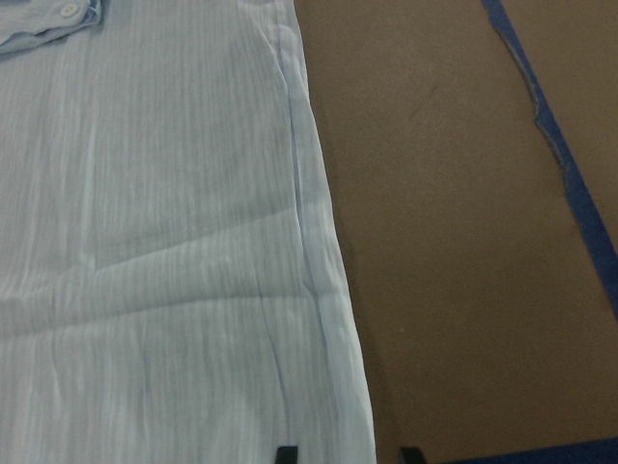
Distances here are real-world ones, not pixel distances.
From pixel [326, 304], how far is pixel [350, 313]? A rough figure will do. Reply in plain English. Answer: The estimated distance from pixel [350, 313] to pixel [326, 304] is 0.01m.
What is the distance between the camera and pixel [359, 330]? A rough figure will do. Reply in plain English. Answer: Looking through the camera, pixel [359, 330] is about 0.19m away.
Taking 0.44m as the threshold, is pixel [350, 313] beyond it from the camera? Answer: nope
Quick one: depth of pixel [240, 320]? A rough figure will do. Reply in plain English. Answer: Along the camera's viewing axis, pixel [240, 320] is 0.20m out.
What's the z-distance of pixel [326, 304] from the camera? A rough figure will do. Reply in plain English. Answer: From the lens, pixel [326, 304] is about 0.19m away.
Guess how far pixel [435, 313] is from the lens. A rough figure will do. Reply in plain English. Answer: Measured from the camera, pixel [435, 313] is 0.19m away.
